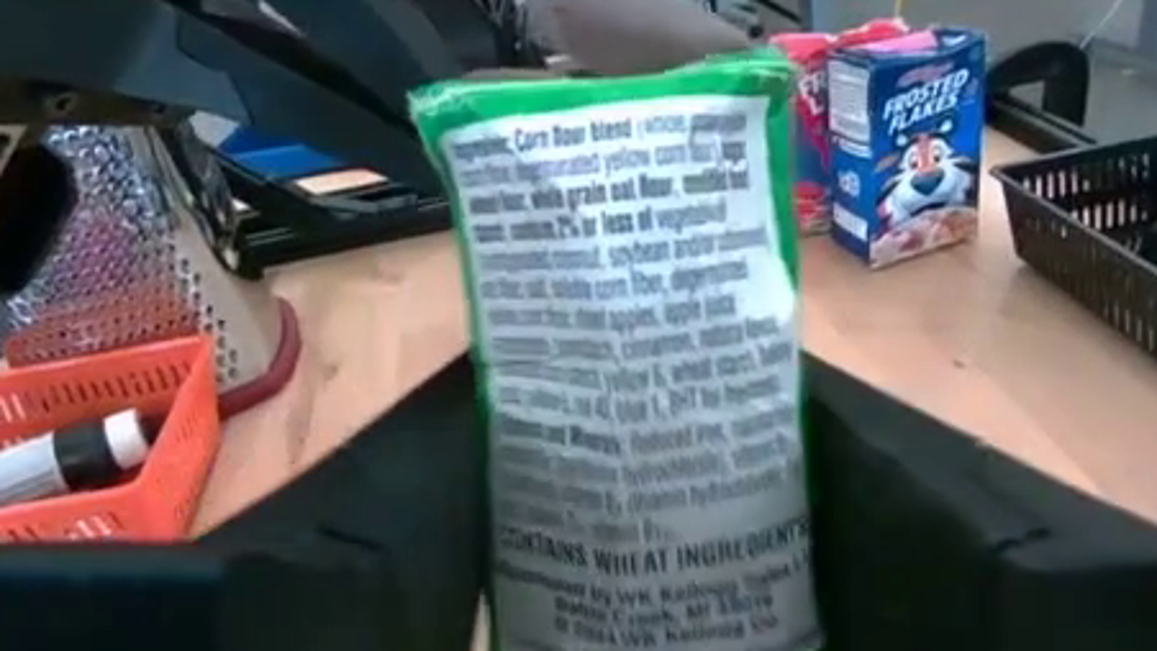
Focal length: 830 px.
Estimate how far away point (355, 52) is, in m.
0.125
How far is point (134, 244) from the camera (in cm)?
42.6
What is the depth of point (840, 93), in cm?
45.2
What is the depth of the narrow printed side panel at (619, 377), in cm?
8.3
